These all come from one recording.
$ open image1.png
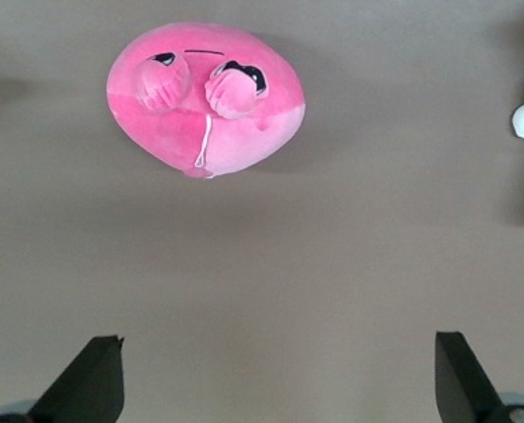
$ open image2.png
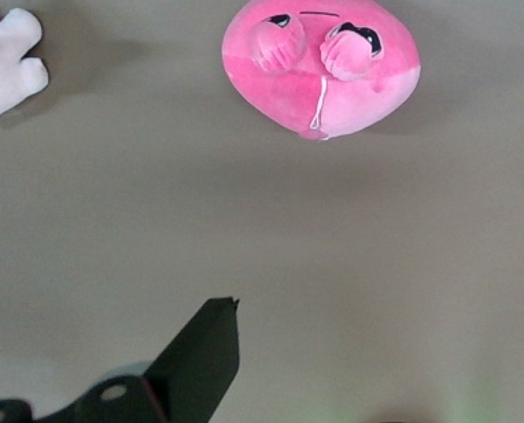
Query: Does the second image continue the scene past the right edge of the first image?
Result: no
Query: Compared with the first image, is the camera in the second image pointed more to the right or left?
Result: left
